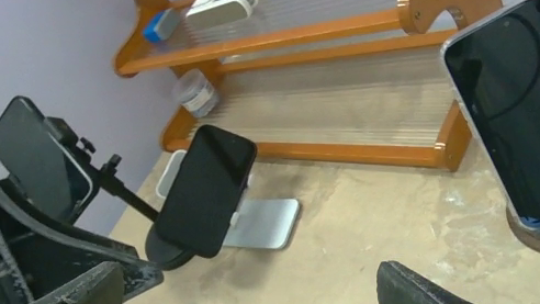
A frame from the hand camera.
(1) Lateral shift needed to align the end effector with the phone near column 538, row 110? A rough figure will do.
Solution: 188 millimeters right
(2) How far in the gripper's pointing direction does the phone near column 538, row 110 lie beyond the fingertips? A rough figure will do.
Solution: 169 millimeters
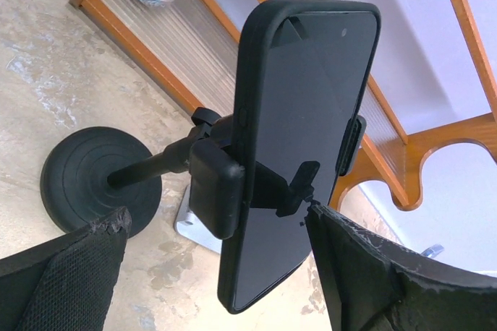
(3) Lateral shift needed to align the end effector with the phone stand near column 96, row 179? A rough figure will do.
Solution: 122 millimeters left
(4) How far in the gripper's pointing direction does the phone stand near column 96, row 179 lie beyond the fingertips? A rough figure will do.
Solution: 93 millimeters
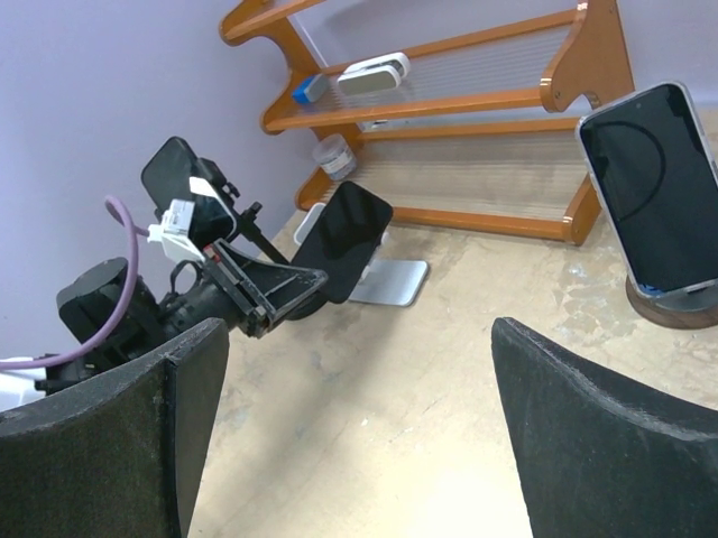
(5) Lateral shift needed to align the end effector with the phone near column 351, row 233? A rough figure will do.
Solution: 14 millimeters left
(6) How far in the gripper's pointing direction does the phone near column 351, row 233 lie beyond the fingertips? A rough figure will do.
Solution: 313 millimeters
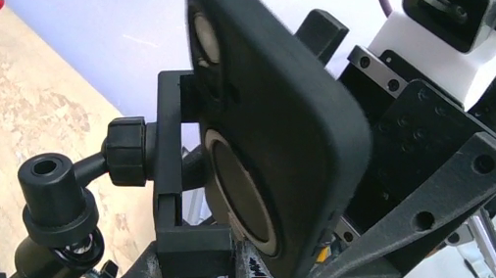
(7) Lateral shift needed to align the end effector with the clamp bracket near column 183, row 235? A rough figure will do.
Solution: 6 millimeters left
